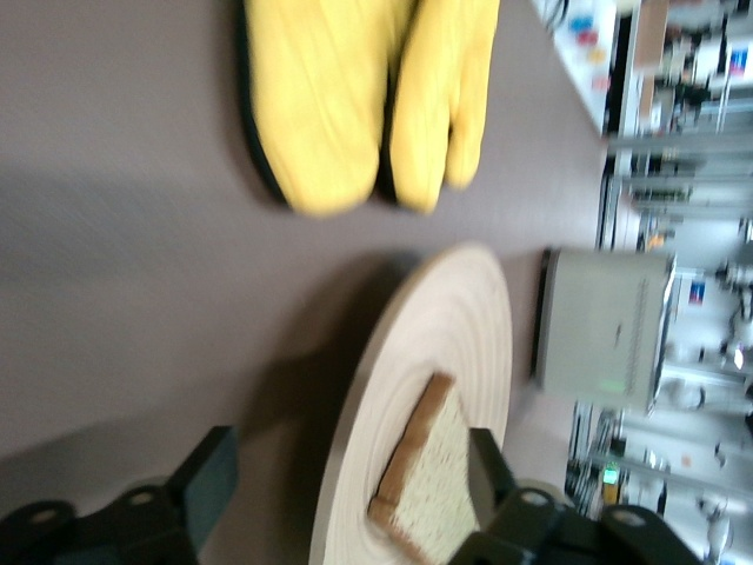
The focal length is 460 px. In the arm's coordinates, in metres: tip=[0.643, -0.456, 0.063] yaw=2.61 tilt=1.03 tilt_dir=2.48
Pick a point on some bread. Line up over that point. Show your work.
Bread: at (421, 505)
Where the gripper would land: (227, 417)
Offset right in the image ≈ 0.133 m
Offset up in the image ≈ -0.120 m
Image right, in the arm's axes = (cos(yaw), sin(yaw)) = (cos(2.61), sin(2.61)) = (-0.862, 0.507)
Image up, in the arm's axes = (-sin(yaw), cos(yaw)) = (-0.507, -0.862)
Move = offset right × image right + offset up × image up = 0.133 × (-0.862, 0.507) + (-0.120) × (-0.507, -0.862) = (-0.054, 0.171) m
Target = tip + move = (0.643, -0.456) + (-0.054, 0.171) = (0.589, -0.285) m
Length of the move = √((-0.054)² + 0.171²) = 0.179 m
Already lined up (within 0.02 m)? 0.179 ≥ 0.02, so no
